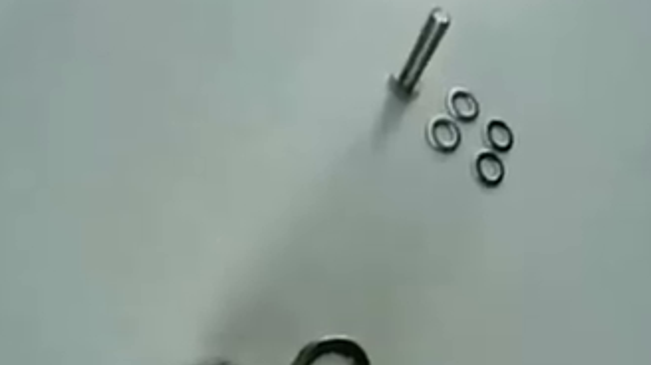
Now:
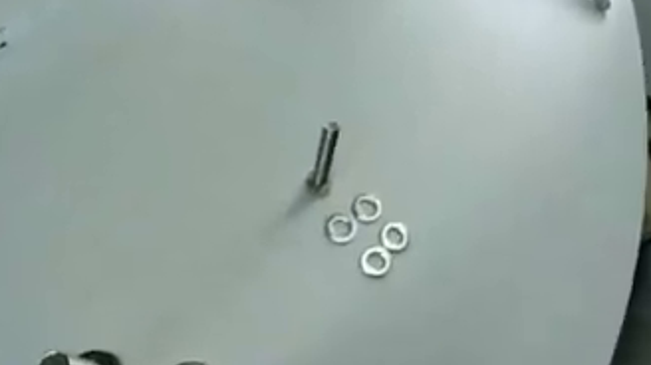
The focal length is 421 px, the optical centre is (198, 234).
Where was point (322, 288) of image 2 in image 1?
[442, 210]
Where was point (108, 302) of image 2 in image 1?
[193, 287]
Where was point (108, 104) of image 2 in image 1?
[105, 29]
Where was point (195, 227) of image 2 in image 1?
[275, 163]
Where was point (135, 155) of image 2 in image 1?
[166, 86]
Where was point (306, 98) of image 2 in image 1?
out of view
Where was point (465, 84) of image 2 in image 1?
out of view
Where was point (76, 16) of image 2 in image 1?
out of view
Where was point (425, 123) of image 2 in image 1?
out of view
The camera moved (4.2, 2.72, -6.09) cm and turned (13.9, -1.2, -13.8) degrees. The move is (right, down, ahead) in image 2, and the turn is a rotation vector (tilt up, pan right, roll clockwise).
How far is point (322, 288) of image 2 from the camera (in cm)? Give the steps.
Same point in image 1: (442, 210)
Lens distortion: too large to triangulate
Depth ≈ 22.4 cm
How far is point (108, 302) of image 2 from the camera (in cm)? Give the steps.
Same point in image 1: (193, 287)
Lens distortion: small
Without the rotation = (193, 287) rotated by (-13.9, 1.2, 13.8) degrees = (176, 393)
Parallax in y = 393 - 302 = 91 px
Pixels from centre = 393 - 234 = 159 px
Depth = (focal length × move down - pixels from centre × move ahead) / parallax = (421 × 2.72 - 159 × (-6.09)) / 91 = (1145.12 - (-968.31)) / 91 = 2113.43 / 91 = 23.2 cm
